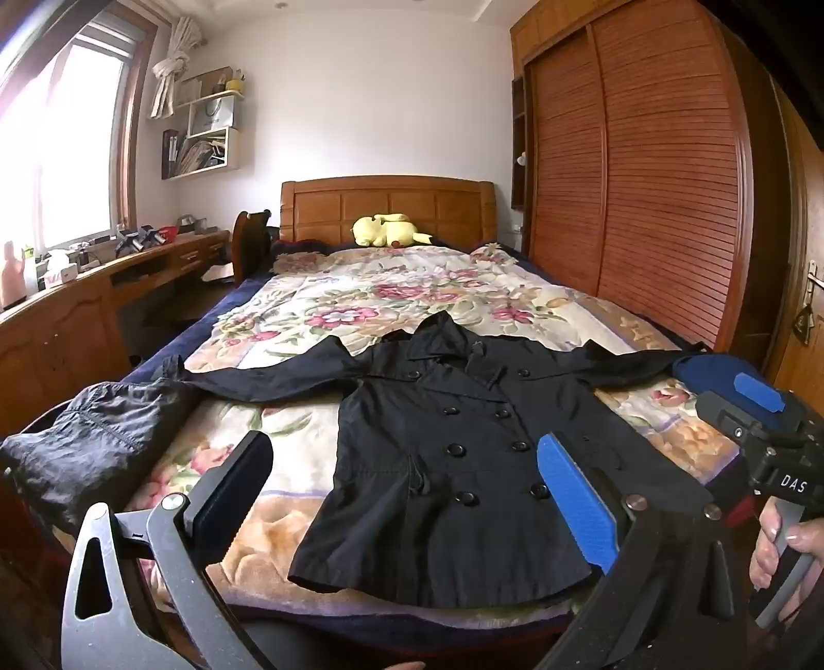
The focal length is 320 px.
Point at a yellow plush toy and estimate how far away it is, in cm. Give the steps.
Pixel: (396, 231)
Endpoints: (353, 231), (416, 231)
Size in the image = 416 - 353 = 63 px
Real size ≈ 35.9 cm
Depth = focal length · real size / size in the image = 320 · 35.9 / 63 = 182.3 cm
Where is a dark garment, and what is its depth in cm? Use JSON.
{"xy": [439, 510], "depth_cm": 28.9}
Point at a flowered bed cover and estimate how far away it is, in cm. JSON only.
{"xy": [359, 296], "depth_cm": 106.7}
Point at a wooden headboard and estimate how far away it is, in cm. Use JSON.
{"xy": [456, 210], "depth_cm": 186.6}
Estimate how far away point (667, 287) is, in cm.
73.5
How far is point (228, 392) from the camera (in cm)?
49.0
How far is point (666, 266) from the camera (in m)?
0.73
